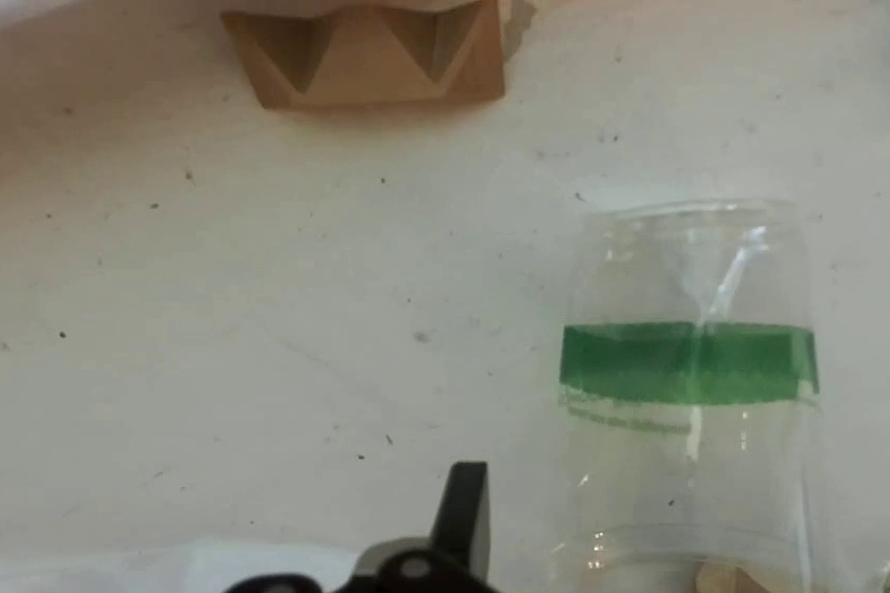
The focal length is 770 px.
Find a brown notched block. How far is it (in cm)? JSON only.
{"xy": [360, 56], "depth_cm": 18.6}
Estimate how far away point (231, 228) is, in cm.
21.8
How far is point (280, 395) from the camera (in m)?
0.23
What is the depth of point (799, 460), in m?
0.25
